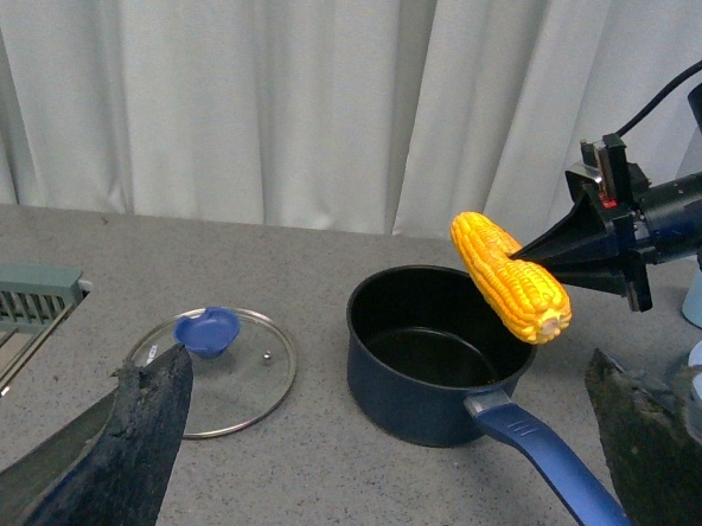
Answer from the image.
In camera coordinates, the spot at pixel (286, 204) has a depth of 73 cm.
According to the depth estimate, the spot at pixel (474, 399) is 36 cm from the camera.
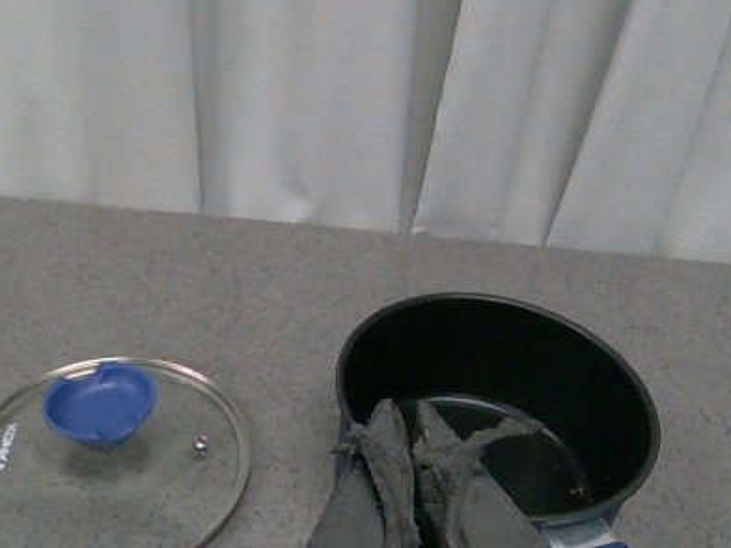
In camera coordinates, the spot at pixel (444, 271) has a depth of 66 cm.
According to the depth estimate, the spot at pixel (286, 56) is 62 cm from the camera.
